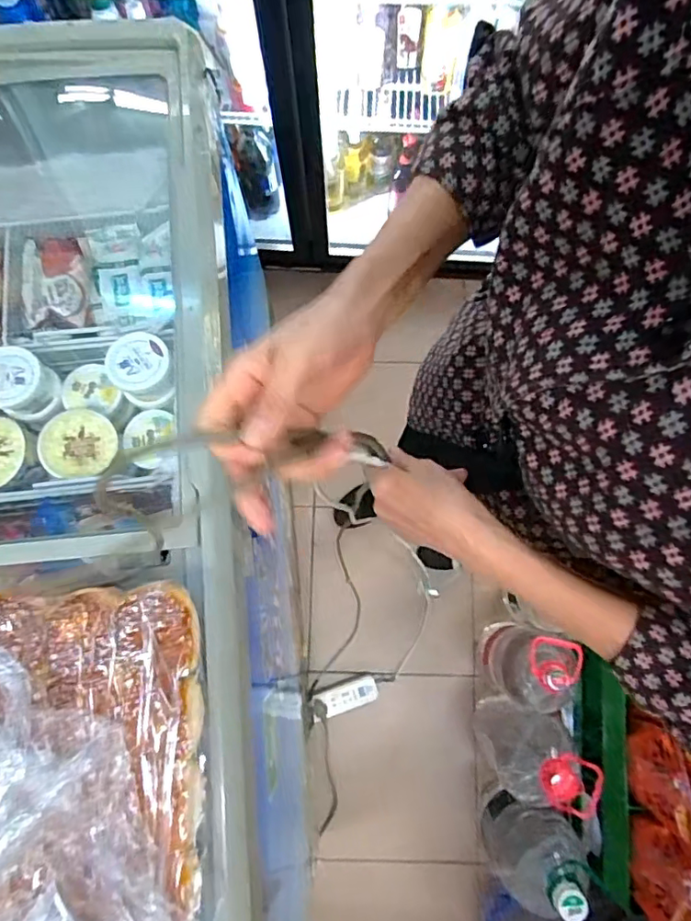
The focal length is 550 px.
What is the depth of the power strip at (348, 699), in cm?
126.4
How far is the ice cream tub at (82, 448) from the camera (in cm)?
76.9
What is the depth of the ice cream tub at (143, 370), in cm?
75.6
